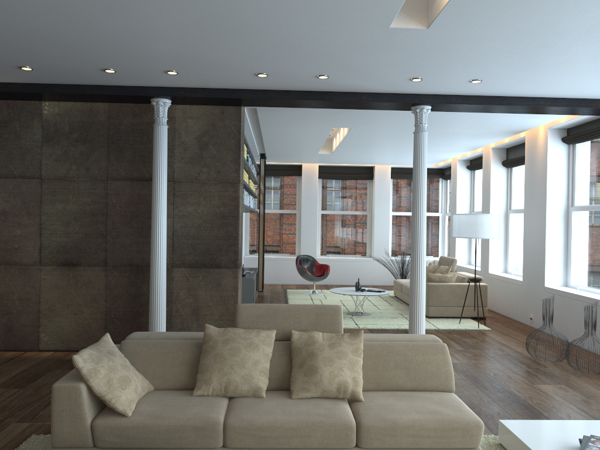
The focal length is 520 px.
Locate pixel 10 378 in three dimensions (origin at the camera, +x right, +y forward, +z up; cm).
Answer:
(-279, 501, -148)

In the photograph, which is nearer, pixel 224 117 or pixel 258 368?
pixel 258 368

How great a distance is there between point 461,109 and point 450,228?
619 cm

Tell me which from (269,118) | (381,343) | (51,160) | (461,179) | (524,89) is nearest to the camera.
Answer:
(381,343)

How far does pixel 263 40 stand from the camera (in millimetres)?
4144

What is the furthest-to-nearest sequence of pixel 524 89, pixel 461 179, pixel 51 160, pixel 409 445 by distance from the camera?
pixel 461 179 → pixel 51 160 → pixel 524 89 → pixel 409 445

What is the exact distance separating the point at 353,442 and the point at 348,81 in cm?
353

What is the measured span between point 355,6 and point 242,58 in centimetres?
144

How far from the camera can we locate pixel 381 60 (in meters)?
4.58

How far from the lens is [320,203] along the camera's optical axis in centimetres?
1330

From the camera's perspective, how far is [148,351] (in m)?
3.65

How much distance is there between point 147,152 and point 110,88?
32.2 inches

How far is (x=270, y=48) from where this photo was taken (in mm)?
4337

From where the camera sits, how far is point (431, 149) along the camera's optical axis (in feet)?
32.8

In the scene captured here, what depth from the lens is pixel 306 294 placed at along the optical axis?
11073 millimetres

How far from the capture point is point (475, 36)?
3.96 metres

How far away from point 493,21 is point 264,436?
317cm

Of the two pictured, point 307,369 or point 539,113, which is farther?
point 539,113

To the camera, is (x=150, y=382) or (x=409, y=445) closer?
(x=409, y=445)

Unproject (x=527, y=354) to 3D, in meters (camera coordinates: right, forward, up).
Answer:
(2.75, 6.29, -1.57)

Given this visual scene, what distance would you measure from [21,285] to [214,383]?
3720mm

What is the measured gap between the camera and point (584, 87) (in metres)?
5.37

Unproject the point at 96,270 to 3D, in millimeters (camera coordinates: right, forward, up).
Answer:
(-2360, 6041, -535)
